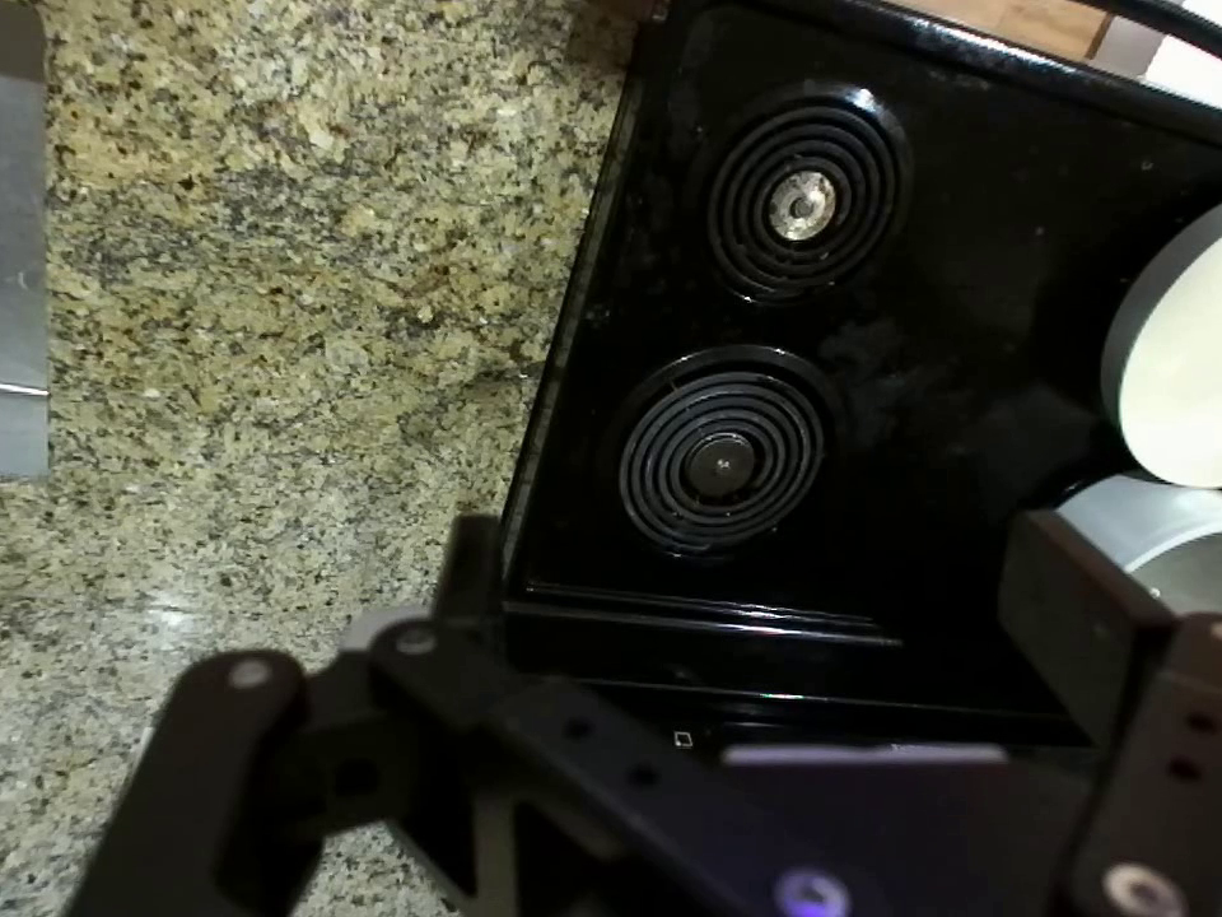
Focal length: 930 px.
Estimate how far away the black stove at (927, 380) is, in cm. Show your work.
True size ≈ 59.8 cm
Edges: (817, 734), (1030, 51)
Apparent size = √((1030 - 817)² + (734 - 51)²) = 715 px
Depth = focal length · true size / apparent size = 930 · 59.8 / 715 = 77.8 cm
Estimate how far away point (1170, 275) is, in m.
0.748
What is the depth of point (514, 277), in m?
0.759
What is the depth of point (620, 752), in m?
0.088
